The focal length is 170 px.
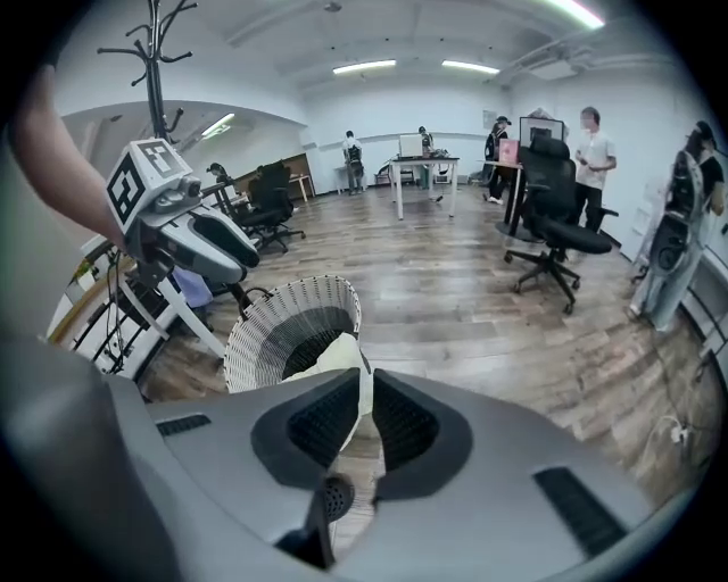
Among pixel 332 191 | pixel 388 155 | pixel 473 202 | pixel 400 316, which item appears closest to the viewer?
pixel 400 316

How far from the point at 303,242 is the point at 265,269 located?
1.933ft

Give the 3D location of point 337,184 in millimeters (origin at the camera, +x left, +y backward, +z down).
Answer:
(852, -4593, -3115)

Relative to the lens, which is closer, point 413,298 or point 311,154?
point 413,298

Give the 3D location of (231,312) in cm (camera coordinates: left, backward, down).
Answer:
(105.5, -113.9, 17.7)

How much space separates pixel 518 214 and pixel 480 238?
1.652 feet

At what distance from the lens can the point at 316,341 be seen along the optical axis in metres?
0.702

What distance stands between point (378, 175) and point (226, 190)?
3.674m

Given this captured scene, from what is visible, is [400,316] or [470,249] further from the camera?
[470,249]

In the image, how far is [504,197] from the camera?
273.5cm

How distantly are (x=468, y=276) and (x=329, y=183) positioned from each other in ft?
16.533

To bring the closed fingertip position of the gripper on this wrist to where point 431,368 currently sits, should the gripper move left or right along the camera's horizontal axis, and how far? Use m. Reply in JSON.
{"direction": "right", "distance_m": 0.287}

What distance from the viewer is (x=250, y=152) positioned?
3.886 m

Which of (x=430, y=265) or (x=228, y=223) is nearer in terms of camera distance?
(x=228, y=223)

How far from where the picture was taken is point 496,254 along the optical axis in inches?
49.15

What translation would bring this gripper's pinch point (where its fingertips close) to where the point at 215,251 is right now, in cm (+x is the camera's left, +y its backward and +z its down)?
(14.8, -3.5, -9.2)

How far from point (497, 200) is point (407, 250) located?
8.397 feet

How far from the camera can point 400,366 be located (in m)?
0.700

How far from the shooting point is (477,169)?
3.781 m

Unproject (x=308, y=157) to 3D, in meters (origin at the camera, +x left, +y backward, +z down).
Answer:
(1.651, -4.099, -3.822)

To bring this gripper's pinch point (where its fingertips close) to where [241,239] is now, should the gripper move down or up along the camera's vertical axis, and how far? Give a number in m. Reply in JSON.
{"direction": "up", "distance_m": 0.120}

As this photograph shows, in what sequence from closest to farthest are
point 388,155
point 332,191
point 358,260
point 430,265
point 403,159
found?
point 430,265, point 358,260, point 403,159, point 388,155, point 332,191

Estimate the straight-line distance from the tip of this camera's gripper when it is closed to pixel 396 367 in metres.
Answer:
0.670

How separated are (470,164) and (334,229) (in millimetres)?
4568

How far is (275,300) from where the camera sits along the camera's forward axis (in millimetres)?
555

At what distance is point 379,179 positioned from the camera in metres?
4.397

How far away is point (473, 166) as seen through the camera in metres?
3.746
